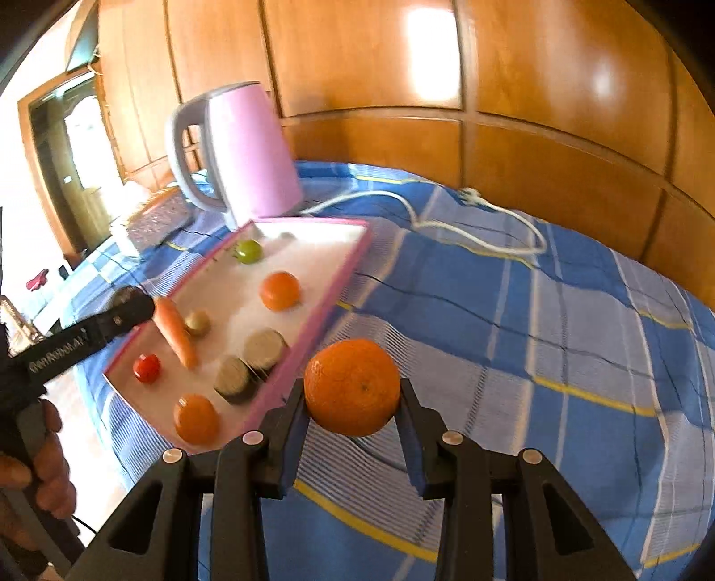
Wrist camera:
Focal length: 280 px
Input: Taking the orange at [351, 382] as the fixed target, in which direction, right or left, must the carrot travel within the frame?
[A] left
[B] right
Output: [B] right
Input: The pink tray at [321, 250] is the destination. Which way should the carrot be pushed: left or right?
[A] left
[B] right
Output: [B] right
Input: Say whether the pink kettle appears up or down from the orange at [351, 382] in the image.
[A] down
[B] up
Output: [B] up
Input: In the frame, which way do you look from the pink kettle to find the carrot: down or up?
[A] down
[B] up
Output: [A] down
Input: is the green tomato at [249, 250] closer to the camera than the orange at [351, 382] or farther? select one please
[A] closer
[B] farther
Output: [B] farther
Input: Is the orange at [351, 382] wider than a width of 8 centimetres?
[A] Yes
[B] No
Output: [B] No
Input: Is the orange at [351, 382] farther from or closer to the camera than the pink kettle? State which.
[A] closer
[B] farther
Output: [A] closer
